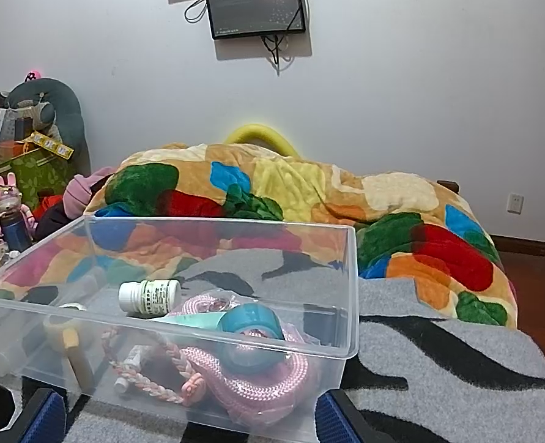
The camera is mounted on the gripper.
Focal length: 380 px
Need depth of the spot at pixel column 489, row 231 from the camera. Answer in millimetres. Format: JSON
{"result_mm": 1727}

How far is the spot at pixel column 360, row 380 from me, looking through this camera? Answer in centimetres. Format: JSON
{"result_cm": 23.0}

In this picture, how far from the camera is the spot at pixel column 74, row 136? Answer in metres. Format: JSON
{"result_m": 1.612}

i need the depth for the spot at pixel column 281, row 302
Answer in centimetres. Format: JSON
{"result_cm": 32.0}

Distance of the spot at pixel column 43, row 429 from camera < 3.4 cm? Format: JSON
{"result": false}

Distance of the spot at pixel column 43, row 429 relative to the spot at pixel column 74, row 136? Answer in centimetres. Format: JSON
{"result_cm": 183.0}

